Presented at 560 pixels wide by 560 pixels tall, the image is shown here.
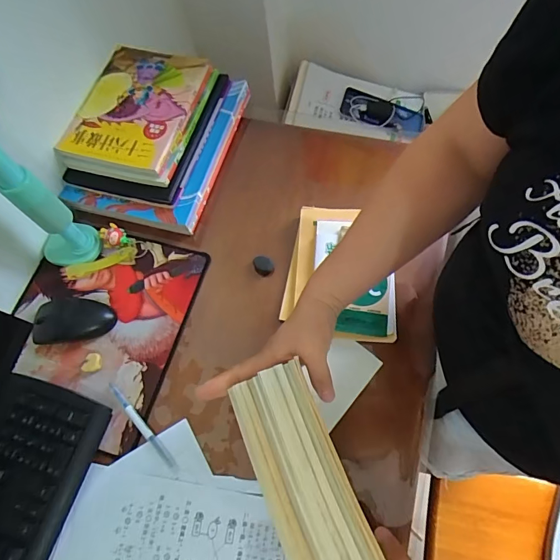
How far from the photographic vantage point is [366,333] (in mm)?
498

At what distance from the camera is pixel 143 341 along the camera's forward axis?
53.0 centimetres

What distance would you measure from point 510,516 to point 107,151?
89.3 cm

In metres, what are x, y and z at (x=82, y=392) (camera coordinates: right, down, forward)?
(-0.251, 0.143, 0.506)

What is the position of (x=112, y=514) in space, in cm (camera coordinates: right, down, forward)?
(-19.2, 26.9, 45.5)

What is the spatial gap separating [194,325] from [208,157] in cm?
26.1

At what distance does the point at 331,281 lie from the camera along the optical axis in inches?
15.59

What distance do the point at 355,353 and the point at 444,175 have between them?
0.866 feet

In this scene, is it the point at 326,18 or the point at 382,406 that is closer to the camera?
the point at 382,406

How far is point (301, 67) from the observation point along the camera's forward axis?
96.0cm

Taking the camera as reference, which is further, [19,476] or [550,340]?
[19,476]

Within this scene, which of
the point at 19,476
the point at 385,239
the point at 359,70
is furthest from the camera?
the point at 359,70

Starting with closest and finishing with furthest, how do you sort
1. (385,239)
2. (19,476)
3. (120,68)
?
1. (385,239)
2. (19,476)
3. (120,68)

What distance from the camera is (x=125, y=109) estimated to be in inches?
22.80

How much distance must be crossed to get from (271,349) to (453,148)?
237 mm

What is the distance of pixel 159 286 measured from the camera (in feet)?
1.836

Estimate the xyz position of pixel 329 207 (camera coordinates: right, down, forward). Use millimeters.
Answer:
(72, -105, 577)

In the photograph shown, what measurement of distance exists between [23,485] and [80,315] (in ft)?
0.659

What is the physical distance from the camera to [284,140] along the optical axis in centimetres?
64.9

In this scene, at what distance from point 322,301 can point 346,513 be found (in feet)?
0.600

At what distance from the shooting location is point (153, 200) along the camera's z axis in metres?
0.577

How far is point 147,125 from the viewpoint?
0.572 meters

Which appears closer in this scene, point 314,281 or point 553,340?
point 553,340
